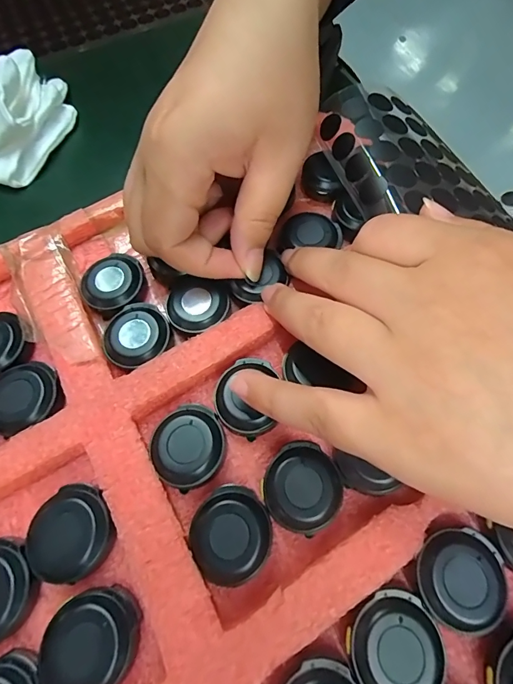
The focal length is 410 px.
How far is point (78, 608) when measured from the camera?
0.497 feet

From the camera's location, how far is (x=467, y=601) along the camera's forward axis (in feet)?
0.474

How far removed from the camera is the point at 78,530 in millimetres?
158

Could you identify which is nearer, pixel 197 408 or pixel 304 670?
pixel 304 670

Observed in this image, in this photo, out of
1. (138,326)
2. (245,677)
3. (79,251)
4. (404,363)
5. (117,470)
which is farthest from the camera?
(79,251)

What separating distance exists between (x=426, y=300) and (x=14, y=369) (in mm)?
169

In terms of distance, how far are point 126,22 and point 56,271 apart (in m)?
0.255

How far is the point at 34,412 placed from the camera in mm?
176

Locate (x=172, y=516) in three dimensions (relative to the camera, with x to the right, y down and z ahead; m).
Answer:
(-0.030, 0.061, 0.159)

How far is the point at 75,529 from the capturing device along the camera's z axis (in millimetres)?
158

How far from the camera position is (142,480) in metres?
0.164

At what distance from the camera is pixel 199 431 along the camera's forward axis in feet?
0.554

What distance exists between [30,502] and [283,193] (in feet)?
0.532

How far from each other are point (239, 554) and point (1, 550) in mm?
86

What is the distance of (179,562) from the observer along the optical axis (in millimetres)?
154

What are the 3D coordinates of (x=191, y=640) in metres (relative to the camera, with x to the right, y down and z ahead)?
(-0.020, 0.094, 0.145)

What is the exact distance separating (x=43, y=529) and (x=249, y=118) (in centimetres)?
16.9

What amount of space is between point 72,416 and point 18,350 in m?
0.043

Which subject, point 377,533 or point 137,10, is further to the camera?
point 137,10

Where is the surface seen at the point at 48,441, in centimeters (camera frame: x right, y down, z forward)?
(-8.2, 3.7, 17.0)

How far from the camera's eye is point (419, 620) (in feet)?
0.472

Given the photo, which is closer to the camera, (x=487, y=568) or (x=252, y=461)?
(x=487, y=568)

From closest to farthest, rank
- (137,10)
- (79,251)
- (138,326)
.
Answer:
(138,326), (79,251), (137,10)
